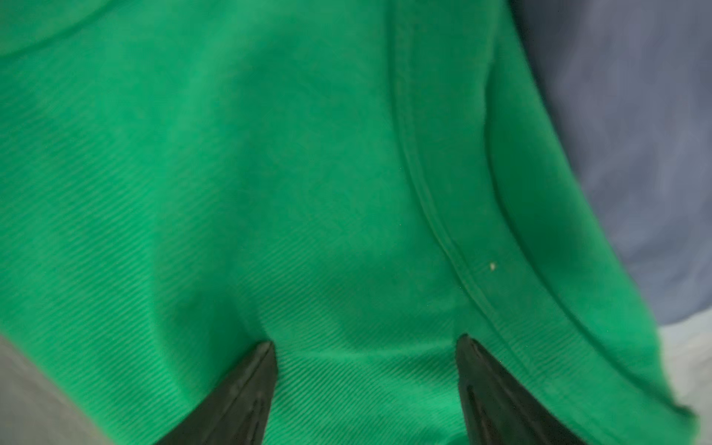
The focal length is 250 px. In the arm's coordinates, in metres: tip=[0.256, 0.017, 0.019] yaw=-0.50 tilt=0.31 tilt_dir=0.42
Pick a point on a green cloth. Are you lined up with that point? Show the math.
Green cloth: at (290, 172)
Going straight down, the gripper lands at: (358, 358)
Error right in the picture ≈ -0.021 m
Error up in the picture ≈ 0.066 m
Picture right, in the arm's axes = (cos(yaw), sin(yaw)) = (cos(-0.50), sin(-0.50)) = (0.878, -0.479)
Picture up, in the arm's axes = (-sin(yaw), cos(yaw)) = (0.479, 0.878)
Move = error right × picture right + error up × picture up = -0.021 × (0.878, -0.479) + 0.066 × (0.479, 0.878) = (0.013, 0.068) m
Goal = tip + move = (0.256, 0.017) + (0.013, 0.068) = (0.269, 0.085) m
Distance to move = √(0.013² + 0.068²) = 0.069 m
Lined up (within 0.02 m)? 0.069 ≥ 0.02, so no
